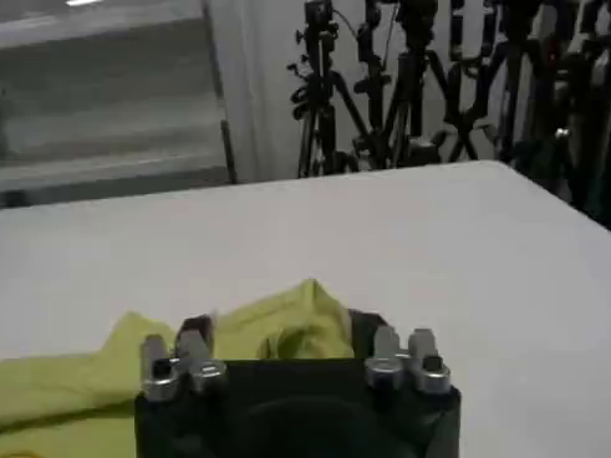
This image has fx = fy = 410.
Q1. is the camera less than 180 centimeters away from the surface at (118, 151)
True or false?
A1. True

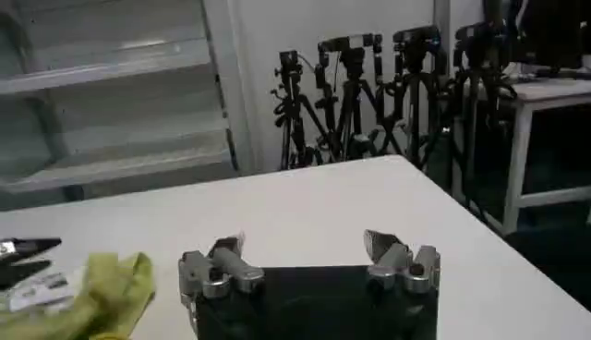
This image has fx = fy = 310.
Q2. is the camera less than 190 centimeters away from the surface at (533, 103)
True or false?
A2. True

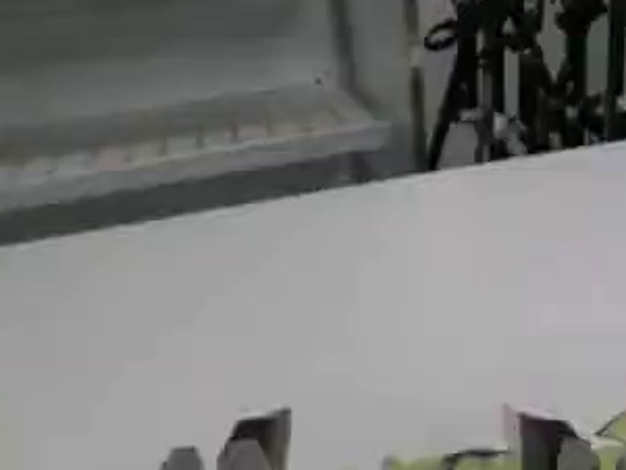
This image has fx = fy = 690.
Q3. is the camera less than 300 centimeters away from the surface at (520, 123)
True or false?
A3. True

